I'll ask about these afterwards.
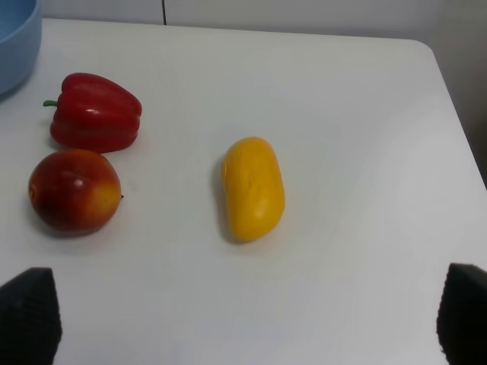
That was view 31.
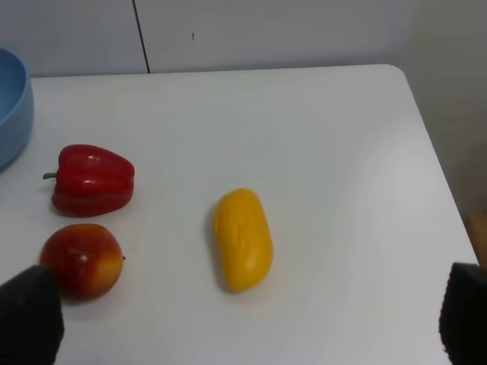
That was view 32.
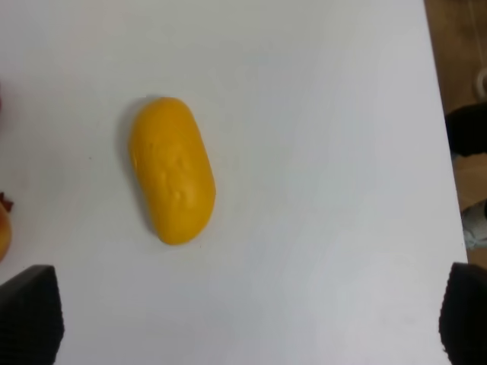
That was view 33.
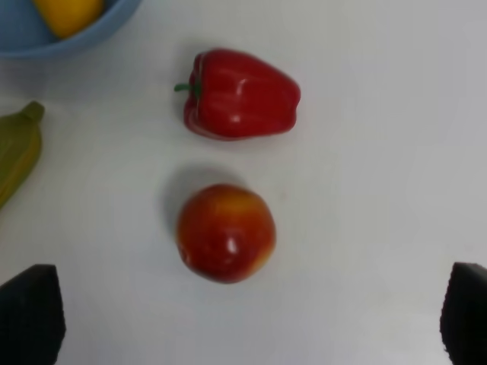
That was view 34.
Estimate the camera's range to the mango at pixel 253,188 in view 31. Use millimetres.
430 mm.

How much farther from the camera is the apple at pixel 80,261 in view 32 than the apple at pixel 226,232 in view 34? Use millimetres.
115 mm.

